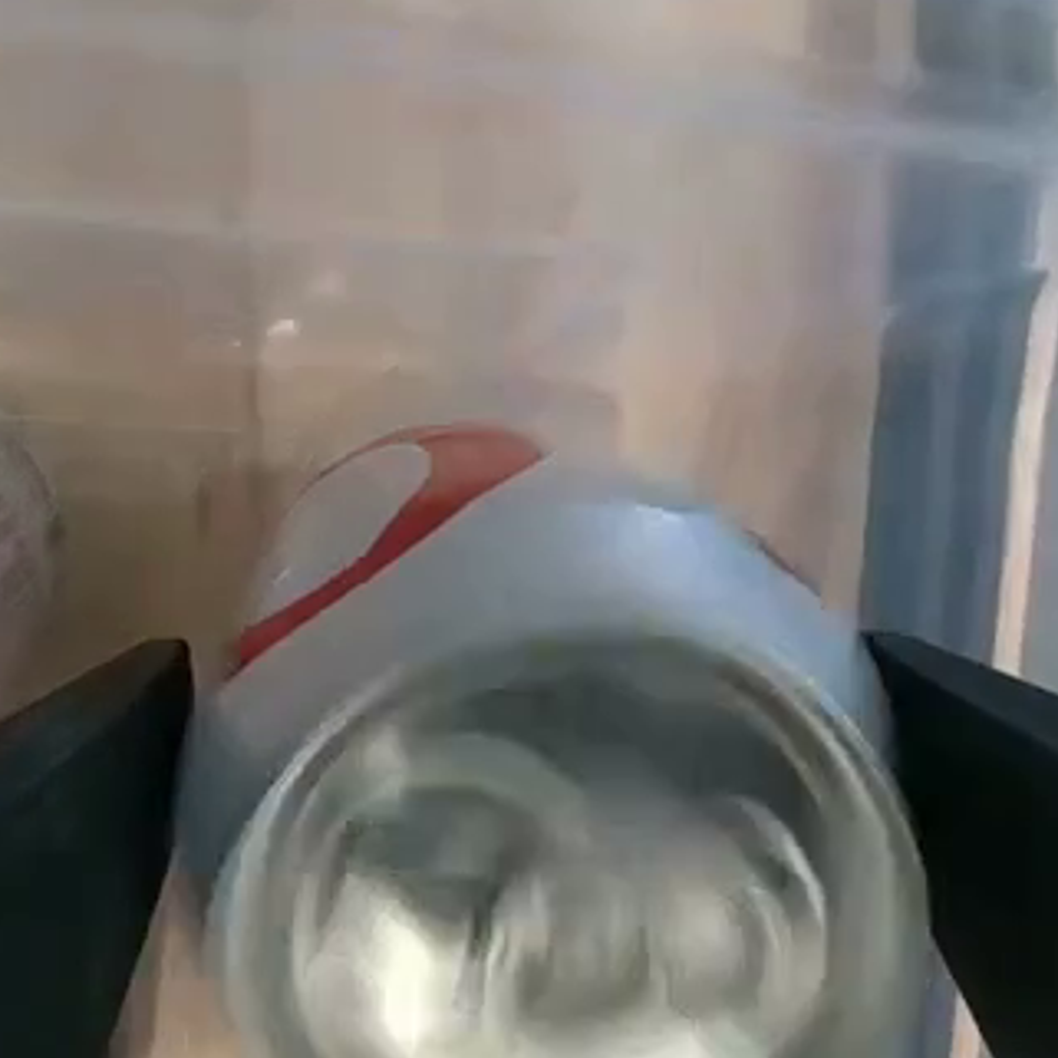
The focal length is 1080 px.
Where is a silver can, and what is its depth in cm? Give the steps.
Location: (552, 858)
Endpoints: (186, 767), (881, 767)
Apparent size = 881 - 186 = 695 px
Physical size ≈ 5.7 cm
Distance = focal length * physical size / apparent size = 1080 * 5.7 / 695 = 8.9 cm
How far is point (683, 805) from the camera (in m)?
0.086
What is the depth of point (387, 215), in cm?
20.7
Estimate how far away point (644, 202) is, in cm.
21.7
